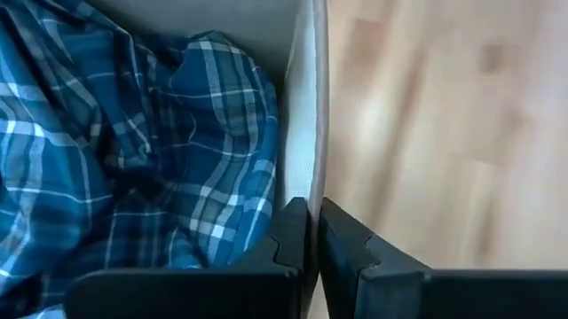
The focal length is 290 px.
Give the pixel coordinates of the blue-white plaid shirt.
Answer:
(133,151)

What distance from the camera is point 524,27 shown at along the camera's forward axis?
11.68 inches

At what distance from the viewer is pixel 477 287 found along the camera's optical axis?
0.035 meters

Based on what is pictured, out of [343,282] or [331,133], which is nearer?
[343,282]

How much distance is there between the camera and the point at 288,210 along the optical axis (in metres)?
0.091

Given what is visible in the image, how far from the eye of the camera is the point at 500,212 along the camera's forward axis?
0.278 meters

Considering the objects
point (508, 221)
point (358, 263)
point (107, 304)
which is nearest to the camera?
point (107, 304)

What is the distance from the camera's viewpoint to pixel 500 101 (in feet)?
0.952

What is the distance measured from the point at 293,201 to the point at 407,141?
0.229m

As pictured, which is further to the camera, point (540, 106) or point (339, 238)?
point (540, 106)

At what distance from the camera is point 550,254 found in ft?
0.892

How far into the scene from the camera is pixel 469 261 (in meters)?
0.275

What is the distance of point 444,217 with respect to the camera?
281 mm

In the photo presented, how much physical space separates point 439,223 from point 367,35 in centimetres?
20.8

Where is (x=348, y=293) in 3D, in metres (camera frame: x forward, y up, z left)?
(0.066, -0.030, -0.014)

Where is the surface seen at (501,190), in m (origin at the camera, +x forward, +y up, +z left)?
(0.281, -0.028, -0.213)

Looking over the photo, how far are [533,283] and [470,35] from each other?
0.345 m

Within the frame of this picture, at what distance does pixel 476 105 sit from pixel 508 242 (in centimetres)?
13.9
